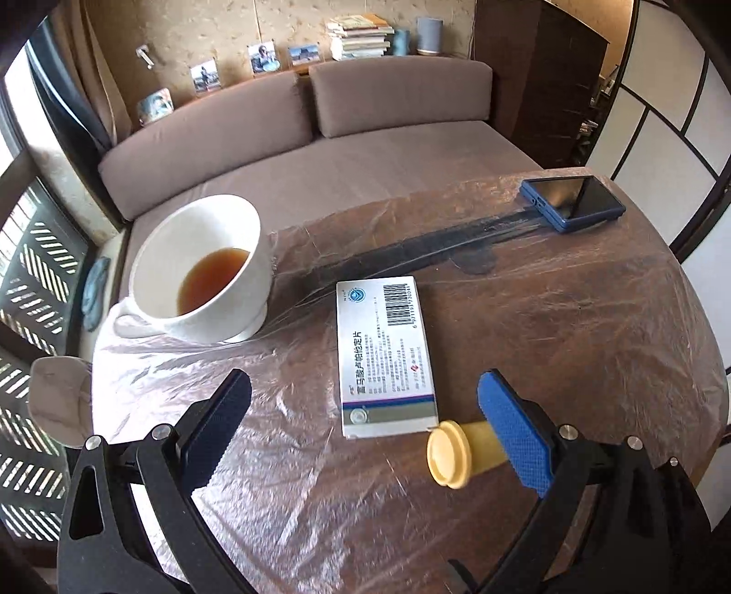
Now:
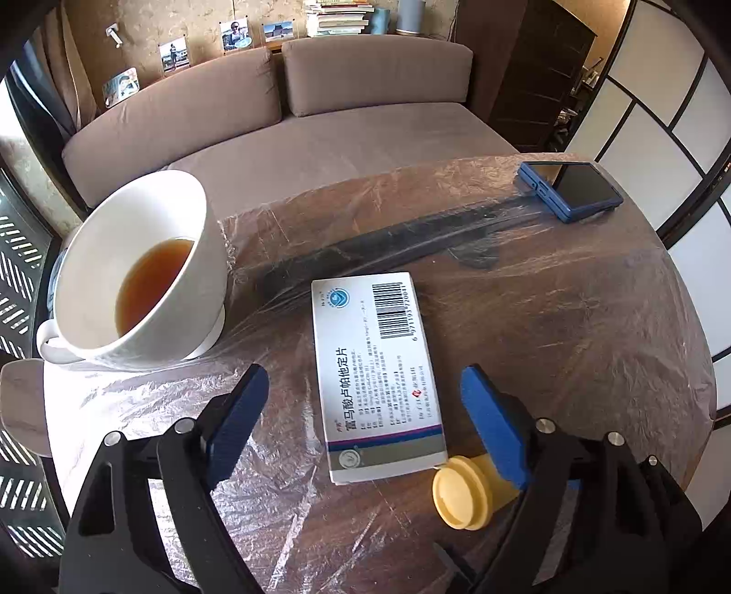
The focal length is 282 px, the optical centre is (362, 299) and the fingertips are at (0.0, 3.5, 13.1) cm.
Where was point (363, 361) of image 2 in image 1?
[373, 342]
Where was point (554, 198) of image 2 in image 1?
[551, 211]
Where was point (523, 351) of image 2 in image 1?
[513, 343]
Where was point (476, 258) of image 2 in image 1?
[474, 266]
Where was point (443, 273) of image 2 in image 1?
[444, 278]
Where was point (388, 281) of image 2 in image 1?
[396, 282]
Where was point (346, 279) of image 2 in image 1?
[363, 281]
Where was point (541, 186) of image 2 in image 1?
[539, 201]
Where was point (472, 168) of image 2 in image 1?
[477, 188]
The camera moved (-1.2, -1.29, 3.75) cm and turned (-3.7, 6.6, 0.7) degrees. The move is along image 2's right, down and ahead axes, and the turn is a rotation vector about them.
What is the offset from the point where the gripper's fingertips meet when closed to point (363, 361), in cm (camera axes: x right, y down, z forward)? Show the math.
Match in image 1: (373, 342)
Lens distortion: small
With the camera's turn undone = (373, 342) rotated by (3.7, -6.6, -0.7) degrees = (341, 324)
Disparity in y = 324 − 361 = -37 px
Pixels from centre = 324 − 299 = 25 px
Depth = (focal length × move down − pixels from centre × move ahead) / disparity = (282 × (-1.29) − 25 × 3.75) / (-37) = (-363.78 − 93.75) / (-37) = -457.53 / (-37) = 12.4 cm
Right of the camera = (x − centre x) × depth / focal length = (363 − 362) × 12.4 / 282 = 0.0 cm
Down from the camera = (y − centre y) × depth / focal length = (361 − 299) × 12.4 / 282 = 2.7 cm
Offset = (right, down, depth) − fingertips = (0.0, 2.7, 12.4) − (0.0, 3.5, 13.1) = (0.0, -0.8, -0.7) cm
Would the fingertips close on that exact spot? yes
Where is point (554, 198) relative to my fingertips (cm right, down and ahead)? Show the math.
Match in image 1: (551, 211)
Lens distortion: significant, but it mostly cancels in the depth
With the camera's turn undone = (551, 211) rotated by (3.7, -6.6, -0.7) degrees = (509, 195)
Disparity in x = 509 − 554 = -45 px
Pixels from centre = 509 − 362 = 147 px
Depth = (focal length × move right − pixels from centre × move ahead) / disparity = (282 × (-1.2) − 147 × 3.75) / (-45) = (-338.4 − 551.25) / (-45) = -889.65 / (-45) = 19.8 cm
Right of the camera ≈ 17.2 cm
Down from the camera ≈ -9.1 cm
Offset = (right, down, depth) − fingertips = (17.2, -9.1, 19.8) − (0.0, 3.5, 13.1) = (17.2, -12.6, 6.7) cm
Would the fingertips close on that exact spot? no
